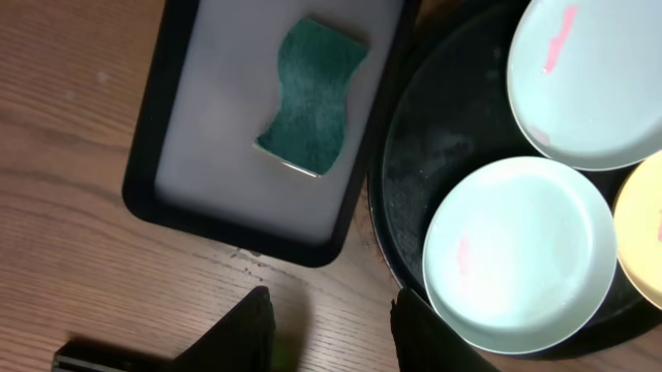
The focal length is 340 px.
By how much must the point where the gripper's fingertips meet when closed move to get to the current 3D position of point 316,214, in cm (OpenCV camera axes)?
(-1.5, -0.8, 21.8)

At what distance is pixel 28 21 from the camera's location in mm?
284

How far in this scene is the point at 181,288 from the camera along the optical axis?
1.050ft

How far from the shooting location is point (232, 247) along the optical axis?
0.317 metres

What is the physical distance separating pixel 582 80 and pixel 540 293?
205 mm

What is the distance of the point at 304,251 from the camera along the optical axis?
0.313 metres

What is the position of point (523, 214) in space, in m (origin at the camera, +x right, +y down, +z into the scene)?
(0.181, 0.027, 0.317)

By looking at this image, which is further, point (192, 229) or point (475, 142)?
point (475, 142)

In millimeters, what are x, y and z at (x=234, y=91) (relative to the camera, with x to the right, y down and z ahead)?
(-88, -84, 297)

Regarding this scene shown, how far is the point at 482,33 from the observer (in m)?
0.299

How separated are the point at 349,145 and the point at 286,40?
0.102 meters

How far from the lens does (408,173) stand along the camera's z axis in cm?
31.2

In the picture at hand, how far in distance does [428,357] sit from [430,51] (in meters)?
0.288

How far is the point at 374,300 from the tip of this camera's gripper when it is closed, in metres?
0.251

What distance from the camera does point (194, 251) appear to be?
0.316m

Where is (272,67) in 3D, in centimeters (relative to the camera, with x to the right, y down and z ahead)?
(-5.4, -10.5, 29.6)

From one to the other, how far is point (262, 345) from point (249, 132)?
24.2cm

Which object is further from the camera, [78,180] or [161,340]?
[161,340]

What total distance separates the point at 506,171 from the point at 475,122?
53mm

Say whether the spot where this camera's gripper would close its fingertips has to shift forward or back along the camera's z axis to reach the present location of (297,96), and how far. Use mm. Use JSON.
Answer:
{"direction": "forward", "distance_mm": 180}

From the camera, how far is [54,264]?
0.312 metres

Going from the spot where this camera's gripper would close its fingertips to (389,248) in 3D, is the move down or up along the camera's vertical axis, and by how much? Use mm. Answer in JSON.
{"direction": "down", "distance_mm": 24}

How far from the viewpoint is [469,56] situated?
30.1 centimetres

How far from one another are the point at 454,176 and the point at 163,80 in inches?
10.54
